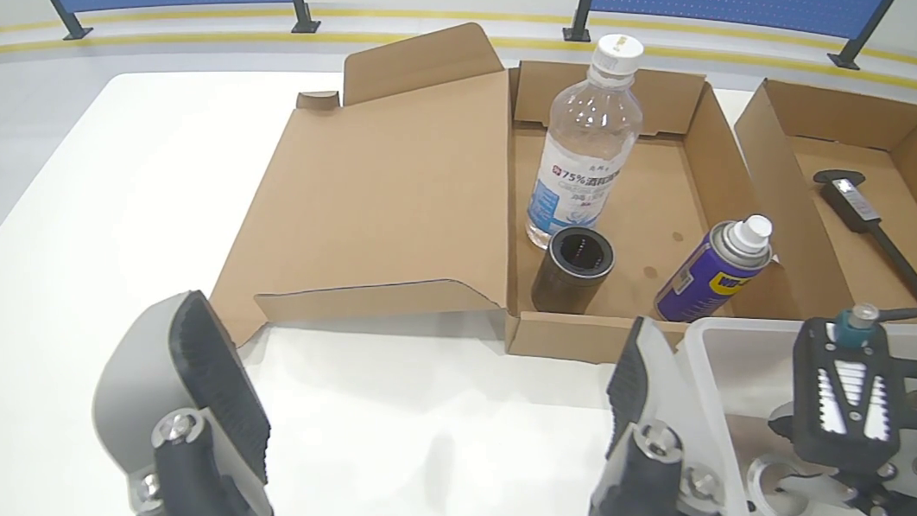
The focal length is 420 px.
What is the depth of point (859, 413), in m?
0.176
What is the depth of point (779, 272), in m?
0.315
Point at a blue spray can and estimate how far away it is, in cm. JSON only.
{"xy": [711, 267], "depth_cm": 29.2}
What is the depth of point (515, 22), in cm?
216.6
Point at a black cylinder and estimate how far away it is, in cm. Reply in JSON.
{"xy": [574, 267], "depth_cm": 30.7}
